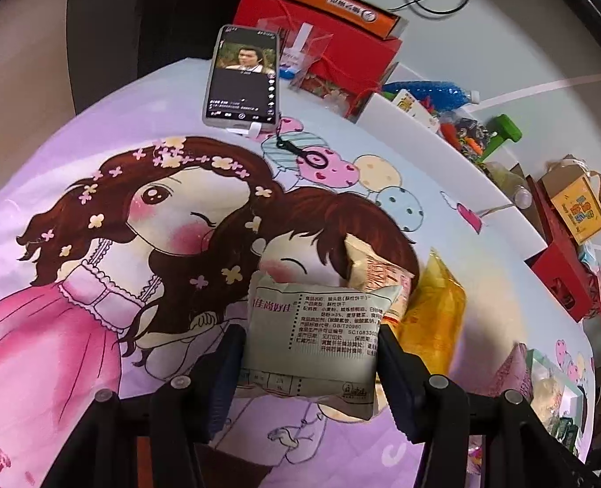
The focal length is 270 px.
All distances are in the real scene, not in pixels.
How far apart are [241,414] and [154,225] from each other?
0.134 meters

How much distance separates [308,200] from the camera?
8.98 inches

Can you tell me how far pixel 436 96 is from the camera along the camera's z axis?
46.9cm

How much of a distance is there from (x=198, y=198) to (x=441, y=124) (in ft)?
1.628

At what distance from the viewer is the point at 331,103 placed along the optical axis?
449 mm

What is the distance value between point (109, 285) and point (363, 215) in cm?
21.4

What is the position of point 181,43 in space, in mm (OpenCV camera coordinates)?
(-215, -366, 355)

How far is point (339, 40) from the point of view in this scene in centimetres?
37.2

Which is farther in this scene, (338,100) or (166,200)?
(338,100)

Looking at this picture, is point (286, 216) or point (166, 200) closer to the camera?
point (166, 200)

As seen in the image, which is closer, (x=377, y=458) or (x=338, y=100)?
(x=377, y=458)

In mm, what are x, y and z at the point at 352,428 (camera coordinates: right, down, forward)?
(34, 122, 148)

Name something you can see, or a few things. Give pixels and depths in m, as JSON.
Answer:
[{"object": "cartoon tabletop cloth", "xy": [87, 355], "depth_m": 0.115}, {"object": "orange-and-cream pack", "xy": [381, 278], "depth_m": 0.174}]

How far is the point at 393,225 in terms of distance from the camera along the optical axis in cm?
25.2

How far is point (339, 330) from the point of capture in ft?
0.337

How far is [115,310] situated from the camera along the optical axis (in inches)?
5.39

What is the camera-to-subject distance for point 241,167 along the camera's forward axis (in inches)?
8.59

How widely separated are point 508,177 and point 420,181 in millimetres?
324
